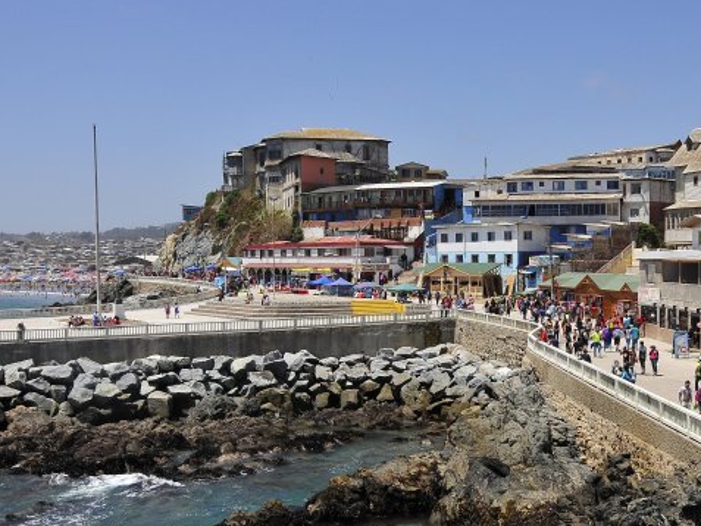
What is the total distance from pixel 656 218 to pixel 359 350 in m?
29.2

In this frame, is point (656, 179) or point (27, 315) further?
point (656, 179)

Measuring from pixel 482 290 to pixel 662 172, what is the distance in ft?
55.2

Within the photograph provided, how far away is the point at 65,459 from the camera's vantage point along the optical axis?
31.9 m

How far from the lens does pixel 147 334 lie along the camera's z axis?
42.9 metres

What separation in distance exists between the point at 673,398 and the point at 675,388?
1734 mm

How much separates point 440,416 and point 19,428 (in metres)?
16.4

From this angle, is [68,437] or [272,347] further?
[272,347]

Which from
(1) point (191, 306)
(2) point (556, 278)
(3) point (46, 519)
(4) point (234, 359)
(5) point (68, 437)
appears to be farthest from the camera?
(1) point (191, 306)

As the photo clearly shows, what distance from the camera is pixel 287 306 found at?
53.4 m

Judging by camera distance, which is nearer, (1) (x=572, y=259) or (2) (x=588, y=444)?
(2) (x=588, y=444)

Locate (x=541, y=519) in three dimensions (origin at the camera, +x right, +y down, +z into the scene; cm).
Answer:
(462, 622, 2124)

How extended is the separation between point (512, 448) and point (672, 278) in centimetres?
1433

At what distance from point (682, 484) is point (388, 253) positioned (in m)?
61.0

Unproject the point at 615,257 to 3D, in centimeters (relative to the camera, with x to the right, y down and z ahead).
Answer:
(1655, -34, 5495)

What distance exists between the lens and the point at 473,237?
219ft

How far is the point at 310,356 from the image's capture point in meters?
42.6

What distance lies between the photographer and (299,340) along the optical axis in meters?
44.9

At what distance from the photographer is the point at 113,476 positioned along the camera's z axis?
3018 centimetres

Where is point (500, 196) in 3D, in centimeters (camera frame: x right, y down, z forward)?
(1164, -519, 6923)

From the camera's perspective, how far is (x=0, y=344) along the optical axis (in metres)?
41.1

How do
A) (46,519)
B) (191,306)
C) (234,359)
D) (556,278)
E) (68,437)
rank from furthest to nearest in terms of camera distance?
(191,306)
(556,278)
(234,359)
(68,437)
(46,519)

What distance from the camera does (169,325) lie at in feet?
145
